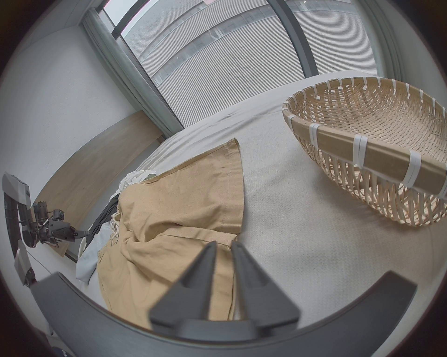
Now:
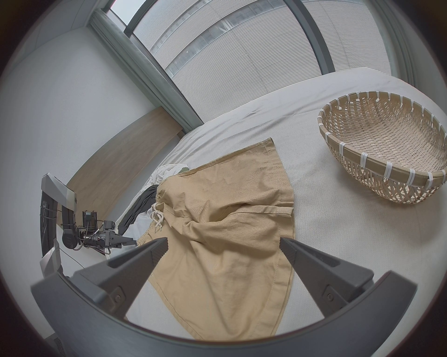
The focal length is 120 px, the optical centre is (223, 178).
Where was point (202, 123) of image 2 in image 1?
[183, 128]
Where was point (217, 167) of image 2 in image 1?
[178, 174]
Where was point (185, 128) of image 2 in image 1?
[165, 133]
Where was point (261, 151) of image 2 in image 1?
[223, 155]
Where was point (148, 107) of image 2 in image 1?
[128, 111]
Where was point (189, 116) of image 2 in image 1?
[170, 121]
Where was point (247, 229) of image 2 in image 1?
[172, 258]
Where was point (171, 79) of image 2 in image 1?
[153, 83]
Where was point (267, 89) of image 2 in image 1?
[248, 94]
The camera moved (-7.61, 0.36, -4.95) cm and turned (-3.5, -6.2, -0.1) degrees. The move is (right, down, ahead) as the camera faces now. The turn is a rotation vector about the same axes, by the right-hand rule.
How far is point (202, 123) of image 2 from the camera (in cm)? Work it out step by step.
Same point in image 1: (183, 128)
Lens distortion: small
With the camera's turn undone = (183, 128) rotated by (3.5, 6.2, 0.1) degrees = (196, 121)
Disparity in x = 196 - 202 = -6 px, too small to triangulate
Depth ≈ 129.4 cm
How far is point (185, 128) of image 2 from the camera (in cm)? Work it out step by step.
Same point in image 1: (165, 133)
Lens distortion: too large to triangulate
Depth ≈ 134.5 cm
